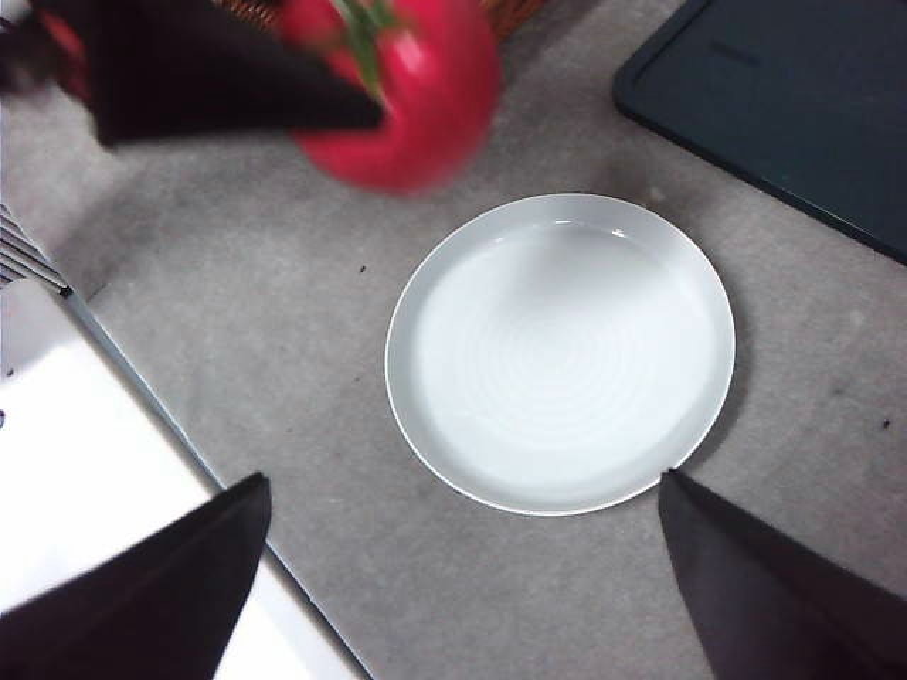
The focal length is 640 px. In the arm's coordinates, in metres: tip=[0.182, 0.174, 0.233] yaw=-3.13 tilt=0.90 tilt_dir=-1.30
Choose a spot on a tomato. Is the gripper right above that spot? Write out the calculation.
Tomato: at (410, 87)
Spot straight below the gripper: (599, 605)
Gap right in the picture ≈ -0.019 m
Gap up in the picture ≈ 0.120 m
Picture right, in the arm's axes = (cos(yaw), sin(yaw)) = (cos(-3.13), sin(-3.13)) = (-1.000, -0.012)
Picture up, in the arm's axes = (-sin(yaw), cos(yaw)) = (0.012, -1.000)
Move = gap right × picture right + gap up × picture up = -0.019 × (-1.000, -0.012) + 0.120 × (0.012, -1.000) = (0.020, -0.120) m
New position = tip + move = (0.182, 0.174) + (0.020, -0.120) = (0.202, 0.054) m
Distance to move = √(0.020² + (-0.120)²) = 0.122 m
Lined up (within 0.02 m)? 0.122 ≥ 0.02, so no
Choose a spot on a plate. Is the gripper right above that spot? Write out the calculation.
Plate: at (561, 354)
Spot straight below the gripper: (599, 605)
Gap right in the picture ≈ -0.007 m
Gap up in the picture ≈ 0.126 m
Picture right, in the arm's axes = (cos(yaw), sin(yaw)) = (cos(-3.13), sin(-3.13)) = (-1.000, -0.012)
Picture up, in the arm's axes = (-sin(yaw), cos(yaw)) = (0.012, -1.000)
Move = gap right × picture right + gap up × picture up = -0.007 × (-1.000, -0.012) + 0.126 × (0.012, -1.000) = (0.009, -0.126) m
New position = tip + move = (0.182, 0.174) + (0.009, -0.126) = (0.191, 0.048) m
Distance to move = √(0.009² + (-0.126)²) = 0.126 m
Lined up (within 0.02 m)? 0.126 ≥ 0.02, so no
